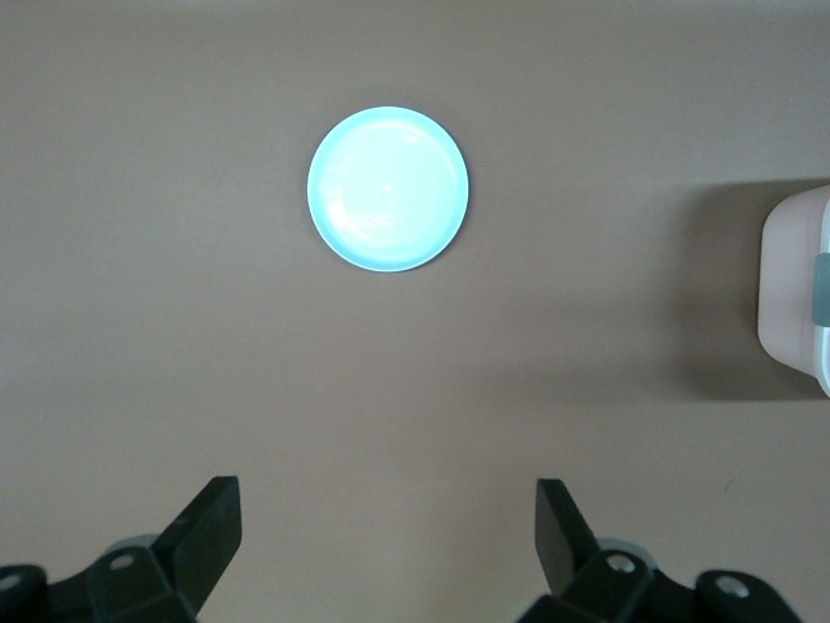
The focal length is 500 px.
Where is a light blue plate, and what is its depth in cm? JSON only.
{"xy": [387, 174], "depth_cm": 58.6}
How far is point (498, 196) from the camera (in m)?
0.59
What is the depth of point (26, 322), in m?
0.64
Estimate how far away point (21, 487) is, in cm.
66.9
